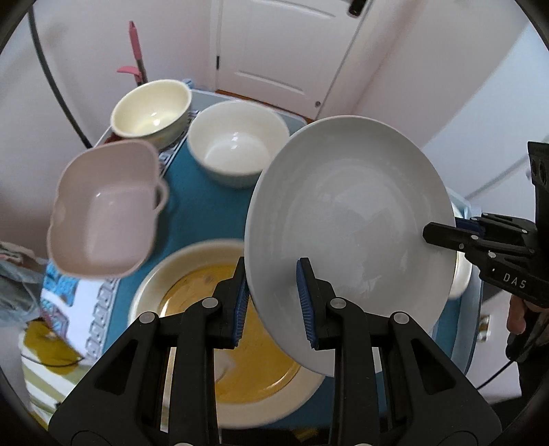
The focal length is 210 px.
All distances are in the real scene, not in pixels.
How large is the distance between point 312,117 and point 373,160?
129.4 cm

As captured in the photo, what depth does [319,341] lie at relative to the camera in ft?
0.213

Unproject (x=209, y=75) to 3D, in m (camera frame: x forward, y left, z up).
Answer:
(1.114, 0.415, 0.936)

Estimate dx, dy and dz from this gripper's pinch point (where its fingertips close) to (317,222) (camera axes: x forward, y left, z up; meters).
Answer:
(0.022, -0.032, 0.032)

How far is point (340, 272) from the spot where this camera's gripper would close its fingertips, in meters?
0.057

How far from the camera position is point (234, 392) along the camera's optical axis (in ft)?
0.763

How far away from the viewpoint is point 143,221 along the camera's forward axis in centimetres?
27.5

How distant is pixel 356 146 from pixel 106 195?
349 mm

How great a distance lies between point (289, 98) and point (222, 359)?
4.418 ft

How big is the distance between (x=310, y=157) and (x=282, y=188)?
0.030 meters

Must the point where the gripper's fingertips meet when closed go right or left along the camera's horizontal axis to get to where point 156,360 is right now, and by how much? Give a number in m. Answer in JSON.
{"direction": "left", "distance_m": 0.041}

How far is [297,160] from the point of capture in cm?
13.5

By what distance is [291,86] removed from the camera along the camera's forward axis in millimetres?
1090

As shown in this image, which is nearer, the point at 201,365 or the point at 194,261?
the point at 201,365

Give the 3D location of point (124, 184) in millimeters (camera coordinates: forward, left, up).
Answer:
(269, 232, 55)

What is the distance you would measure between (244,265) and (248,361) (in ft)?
0.772

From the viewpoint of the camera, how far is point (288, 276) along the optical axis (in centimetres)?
13.4

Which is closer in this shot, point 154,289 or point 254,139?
point 154,289

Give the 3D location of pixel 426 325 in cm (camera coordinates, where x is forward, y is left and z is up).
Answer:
(12.5, -12.7, -8.8)

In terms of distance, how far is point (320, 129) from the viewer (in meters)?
0.132

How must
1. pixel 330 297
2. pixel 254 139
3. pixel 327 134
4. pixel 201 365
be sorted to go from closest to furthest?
pixel 201 365 < pixel 330 297 < pixel 327 134 < pixel 254 139

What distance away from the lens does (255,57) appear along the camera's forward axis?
939 mm

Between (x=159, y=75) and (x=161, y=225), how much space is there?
0.869 metres

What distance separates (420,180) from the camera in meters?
0.155

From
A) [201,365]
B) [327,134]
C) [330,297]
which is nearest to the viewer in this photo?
[201,365]

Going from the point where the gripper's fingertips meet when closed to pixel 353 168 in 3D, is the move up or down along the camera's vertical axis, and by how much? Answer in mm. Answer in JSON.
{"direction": "up", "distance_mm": 75}
